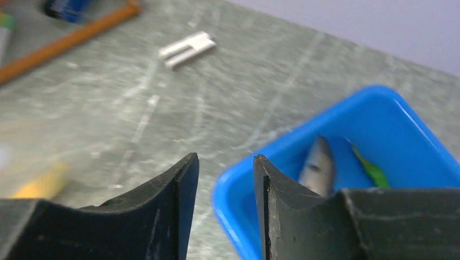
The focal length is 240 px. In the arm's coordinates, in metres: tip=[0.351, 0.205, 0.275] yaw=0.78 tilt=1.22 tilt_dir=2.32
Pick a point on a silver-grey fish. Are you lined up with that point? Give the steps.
Silver-grey fish: pixel (317, 168)
Spot straight below the gripper: (221, 184)
Gap right in the image ≈ 0.155 m
Gap up in the image ≈ 0.037 m
Image right, in the arm's axes = (cos(yaw), sin(yaw)) = (cos(0.78), sin(0.78)) = (0.711, 0.703)
Image up, in the arm's axes = (-sin(yaw), cos(yaw)) = (-0.703, 0.711)
Move = gap right × image right + gap up × image up = 0.155 × (0.711, 0.703) + 0.037 × (-0.703, 0.711) = (0.084, 0.135) m
New position = tip + move = (0.351, 0.205) + (0.084, 0.135) = (0.435, 0.340) m
Distance to move = √(0.084² + 0.135²) = 0.159 m
Lined up (within 0.02 m)? 0.159 ≥ 0.02, so no
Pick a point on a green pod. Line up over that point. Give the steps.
Green pod: pixel (371, 169)
Spot straight below the gripper: (221, 184)
Gap right in the image ≈ 0.264 m
Gap up in the image ≈ 0.042 m
Image right, in the arm's axes = (cos(yaw), sin(yaw)) = (cos(0.78), sin(0.78)) = (0.711, 0.703)
Image up, in the arm's axes = (-sin(yaw), cos(yaw)) = (-0.703, 0.711)
Move = gap right × image right + gap up × image up = 0.264 × (0.711, 0.703) + 0.042 × (-0.703, 0.711) = (0.158, 0.215) m
New position = tip + move = (0.351, 0.205) + (0.158, 0.215) = (0.509, 0.420) m
Distance to move = √(0.158² + 0.215²) = 0.267 m
Lined up to begin with (within 0.02 m)? 0.267 ≥ 0.02, so no
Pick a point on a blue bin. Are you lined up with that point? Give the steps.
Blue bin: pixel (401, 141)
Spot straight below the gripper: (221, 184)
Gap right in the image ≈ 0.273 m
Gap up in the image ≈ 0.071 m
Image right, in the arm's axes = (cos(yaw), sin(yaw)) = (cos(0.78), sin(0.78)) = (0.711, 0.703)
Image up, in the arm's axes = (-sin(yaw), cos(yaw)) = (-0.703, 0.711)
Move = gap right × image right + gap up × image up = 0.273 × (0.711, 0.703) + 0.071 × (-0.703, 0.711) = (0.144, 0.242) m
New position = tip + move = (0.351, 0.205) + (0.144, 0.242) = (0.495, 0.447) m
Distance to move = √(0.144² + 0.242²) = 0.282 m
Lined up (within 0.02 m)? 0.282 ≥ 0.02, so no
